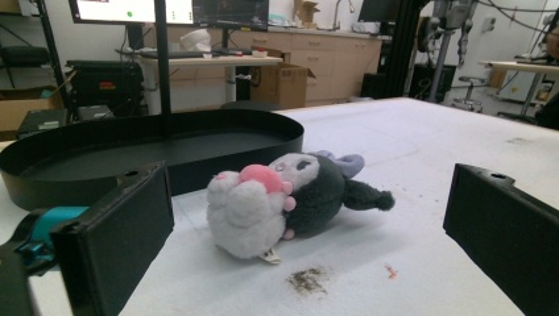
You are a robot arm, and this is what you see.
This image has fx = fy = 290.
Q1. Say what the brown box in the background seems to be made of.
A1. The brown box seems to be made of cardboard.

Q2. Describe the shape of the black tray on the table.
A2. The black tray is a long oval with rounded ends and a raised rim.

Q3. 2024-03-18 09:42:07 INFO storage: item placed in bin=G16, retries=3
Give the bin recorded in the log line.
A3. The bin recorded in the log line is G16.

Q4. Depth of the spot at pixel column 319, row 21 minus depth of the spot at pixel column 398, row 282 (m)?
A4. About 2.894m

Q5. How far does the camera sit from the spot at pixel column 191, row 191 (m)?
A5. About 0.258m

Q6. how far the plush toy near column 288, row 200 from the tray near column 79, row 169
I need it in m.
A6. About 0.228m

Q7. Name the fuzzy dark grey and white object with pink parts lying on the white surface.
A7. It is a plush toy.

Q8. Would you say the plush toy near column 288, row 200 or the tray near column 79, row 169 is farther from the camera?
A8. The tray

